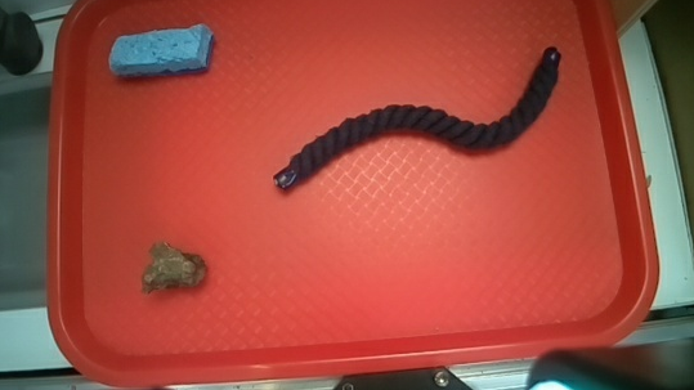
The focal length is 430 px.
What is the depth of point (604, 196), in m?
0.289
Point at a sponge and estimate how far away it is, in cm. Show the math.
Pixel: (162, 49)
Endpoints: (159, 29), (163, 75)
Size in pixels = √((163 - 159)² + (75 - 29)²) = 46 px
True size ≈ 3.3 cm
Distance = focal length · true size / size in pixels = 430 · 3.3 / 46 = 30.8 cm
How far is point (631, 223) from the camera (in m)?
0.278
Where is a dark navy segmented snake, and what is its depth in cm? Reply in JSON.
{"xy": [422, 128], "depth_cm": 28.3}
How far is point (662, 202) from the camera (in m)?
0.300
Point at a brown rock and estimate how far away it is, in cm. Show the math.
Pixel: (173, 268)
Endpoints: (146, 268), (203, 262)
Size in pixels = √((203 - 146)² + (268 - 262)²) = 57 px
True size ≈ 3.5 cm
Distance = focal length · true size / size in pixels = 430 · 3.5 / 57 = 26.4 cm
